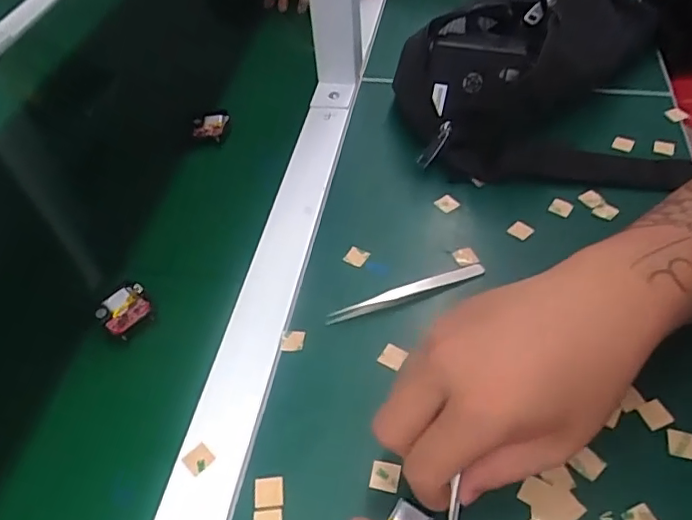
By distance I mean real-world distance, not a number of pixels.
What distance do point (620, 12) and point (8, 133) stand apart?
77.4 cm

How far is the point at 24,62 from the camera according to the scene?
125.2 centimetres

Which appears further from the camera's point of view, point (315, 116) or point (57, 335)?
point (57, 335)

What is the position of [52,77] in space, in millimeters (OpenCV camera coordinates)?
(-672, -418, 1299)

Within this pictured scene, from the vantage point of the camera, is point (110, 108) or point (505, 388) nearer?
point (505, 388)

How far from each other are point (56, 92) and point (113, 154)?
21.1 centimetres

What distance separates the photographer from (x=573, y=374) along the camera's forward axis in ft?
0.817

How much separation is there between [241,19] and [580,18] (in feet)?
3.002

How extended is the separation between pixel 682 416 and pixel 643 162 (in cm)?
23.1

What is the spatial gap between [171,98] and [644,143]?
1109 mm

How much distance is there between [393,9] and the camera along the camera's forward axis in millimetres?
754

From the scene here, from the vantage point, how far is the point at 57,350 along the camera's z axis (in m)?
1.020

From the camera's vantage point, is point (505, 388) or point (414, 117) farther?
point (414, 117)

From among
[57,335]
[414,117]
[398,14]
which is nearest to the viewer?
[414,117]

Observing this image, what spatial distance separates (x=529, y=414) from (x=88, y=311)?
94.4 cm

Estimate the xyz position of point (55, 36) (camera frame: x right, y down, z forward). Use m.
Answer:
(-0.614, -0.472, 1.198)

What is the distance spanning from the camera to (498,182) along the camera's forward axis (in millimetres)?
472

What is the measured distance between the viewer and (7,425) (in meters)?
0.986

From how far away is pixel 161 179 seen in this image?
1531 millimetres

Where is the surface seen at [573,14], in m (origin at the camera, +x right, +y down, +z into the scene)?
(0.208, -0.224, 0.518)

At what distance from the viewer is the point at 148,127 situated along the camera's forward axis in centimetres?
141.9

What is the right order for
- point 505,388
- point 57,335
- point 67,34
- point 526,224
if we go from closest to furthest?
point 505,388, point 526,224, point 57,335, point 67,34

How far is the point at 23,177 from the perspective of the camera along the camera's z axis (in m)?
0.825
